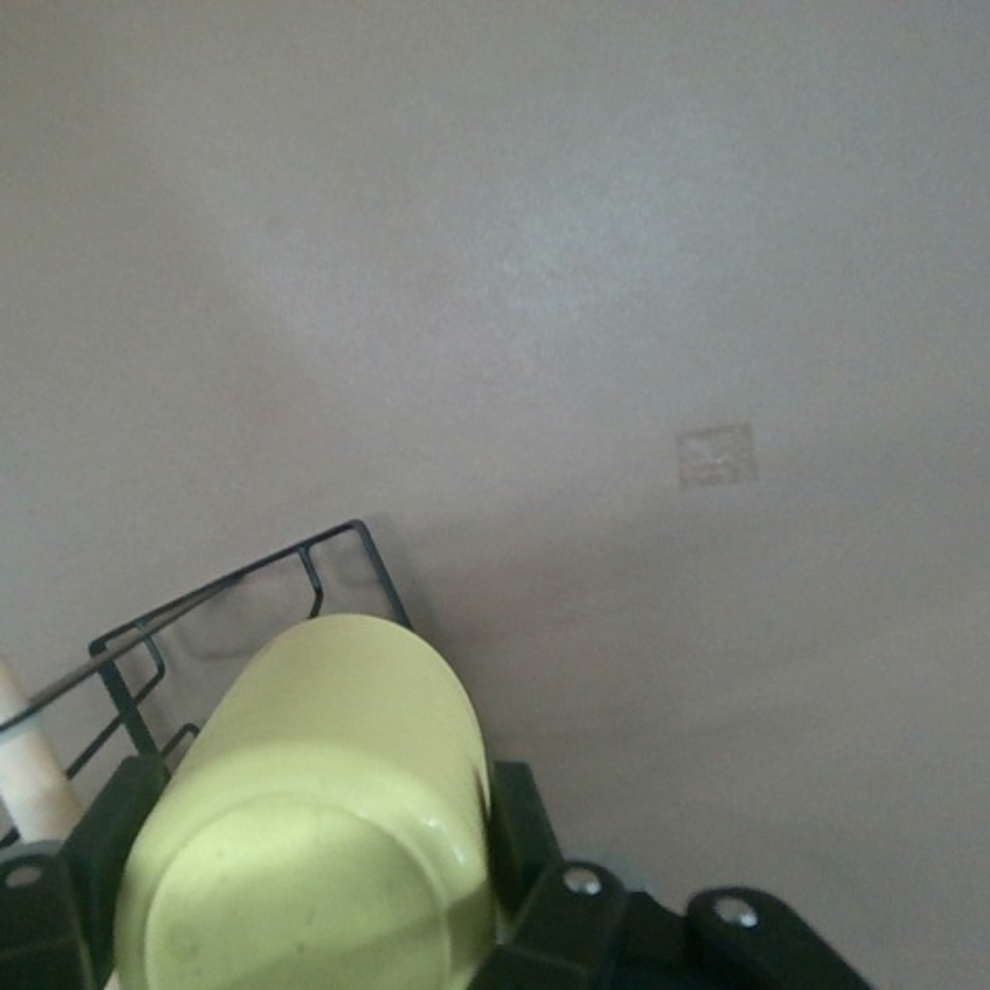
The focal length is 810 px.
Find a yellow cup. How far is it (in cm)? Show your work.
Location: (307, 865)
Opposite edges: (157, 807), (486, 807)
Size in pixels = 486 - 157 = 329 px
Actual size ≈ 5.4 cm
Depth = focal length · actual size / size in pixels = 810 · 5.4 / 329 = 13.3 cm
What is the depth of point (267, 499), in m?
0.342
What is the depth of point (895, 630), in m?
0.316
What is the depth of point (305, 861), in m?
0.123
